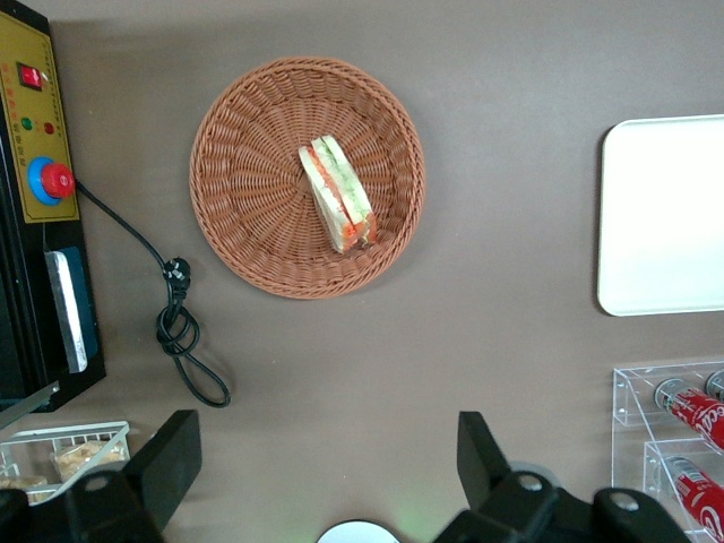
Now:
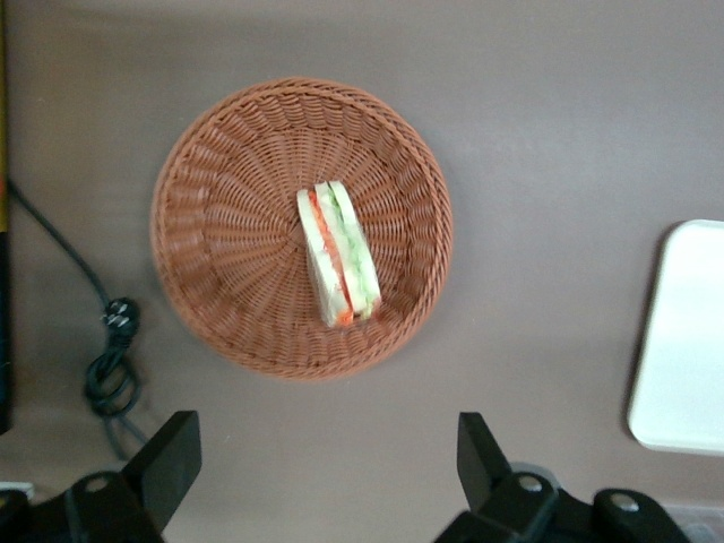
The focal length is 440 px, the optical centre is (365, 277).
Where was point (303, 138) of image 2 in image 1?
[296, 107]
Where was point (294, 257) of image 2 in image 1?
[304, 203]
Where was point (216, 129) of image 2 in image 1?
[228, 109]
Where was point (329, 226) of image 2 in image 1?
[326, 168]
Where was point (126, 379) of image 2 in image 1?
[187, 323]
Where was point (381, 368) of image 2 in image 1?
[388, 284]
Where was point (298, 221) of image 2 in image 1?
[302, 172]
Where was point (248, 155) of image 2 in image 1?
[255, 127]
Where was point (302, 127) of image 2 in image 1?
[294, 98]
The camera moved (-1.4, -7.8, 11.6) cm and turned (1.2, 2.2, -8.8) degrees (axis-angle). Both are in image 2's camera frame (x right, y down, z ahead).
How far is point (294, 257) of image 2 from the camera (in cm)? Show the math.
In image 1: (304, 203)
Lens distortion: small
Corrected for the turn = (304, 203) rotated by (-1.2, -2.2, 8.8) degrees = (298, 202)
Parallax in y = 202 - 257 = -55 px
Pixels from centre = 202 - 277 = -75 px
Depth = (focal length * move down - pixels from centre * move ahead) / parallax = (440 * (-7.8) - (-75) * 11.6) / (-55) = (-3432 - (-870)) / (-55) = -2562 / (-55) = 46.6 cm
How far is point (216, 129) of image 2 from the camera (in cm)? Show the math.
In image 1: (228, 109)
Lens distortion: small
Corrected for the turn = (228, 109) rotated by (-1.2, -2.2, 8.8) degrees = (237, 97)
Parallax in y = 97 - 129 = -32 px
Pixels from centre = 97 - 277 = -180 px
Depth = (focal length * move down - pixels from centre * move ahead) / parallax = (440 * (-7.8) - (-180) * 11.6) / (-32) = (-3432 - (-2088)) / (-32) = -1344 / (-32) = 42.0 cm
